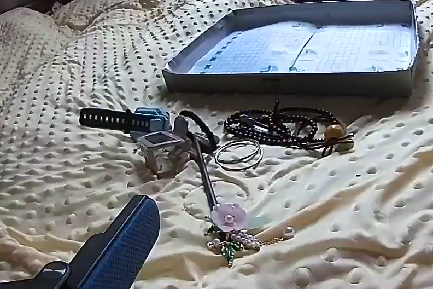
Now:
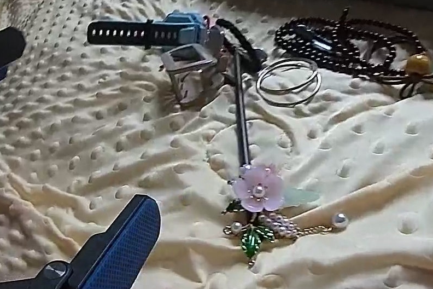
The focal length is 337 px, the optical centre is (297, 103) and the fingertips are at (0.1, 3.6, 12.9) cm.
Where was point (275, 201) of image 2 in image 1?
[241, 224]
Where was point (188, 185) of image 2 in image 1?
[174, 224]
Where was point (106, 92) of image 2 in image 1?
[92, 167]
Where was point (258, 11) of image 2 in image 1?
[208, 107]
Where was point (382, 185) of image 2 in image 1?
[315, 206]
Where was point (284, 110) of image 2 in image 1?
[238, 173]
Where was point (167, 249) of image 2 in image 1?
[166, 262]
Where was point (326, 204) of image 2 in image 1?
[278, 222]
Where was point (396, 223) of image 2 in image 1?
[328, 226]
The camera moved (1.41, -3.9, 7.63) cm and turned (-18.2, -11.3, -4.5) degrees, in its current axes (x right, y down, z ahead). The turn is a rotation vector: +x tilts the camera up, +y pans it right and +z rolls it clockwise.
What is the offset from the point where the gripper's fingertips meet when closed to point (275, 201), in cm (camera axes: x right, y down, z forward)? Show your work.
Same point in image 1: (241, 224)
Lens distortion: small
Corrected for the turn = (241, 224) rotated by (18.2, 11.3, 4.5) degrees = (305, 109)
Shift in y = 109 − 201 = -92 px
Pixels from centre = 109 − 103 = 6 px
Depth = (focal length × move down − pixels from centre × move ahead) / shift = (337 × (-3.9) − 6 × 7.63) / (-92) = (-1314.3 − 45.78) / (-92) = -1360.08 / (-92) = 14.8 cm
Right of the camera = (x − centre x) × depth / focal length = (275 − 297) × 14.8 / 337 = -1.0 cm
Down from the camera = (y − centre y) × depth / focal length = (201 − 103) × 14.8 / 337 = 4.3 cm
Offset = (right, down, depth) − fingertips = (-1.0, 4.3, 14.8) − (0.1, 3.6, 12.9) = (-1.1, 0.7, 1.9) cm
Between the fingers? no
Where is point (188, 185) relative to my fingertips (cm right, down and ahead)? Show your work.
Same point in image 1: (174, 224)
Lens distortion: too large to triangulate
Depth ≈ 17.8 cm
Right of the camera ≈ -6.1 cm
Down from the camera ≈ 4.6 cm
Offset = (right, down, depth) − fingertips = (-6.1, 4.6, 17.8) − (0.1, 3.6, 12.9) = (-6.2, 1.0, 4.9) cm
Between the fingers? no
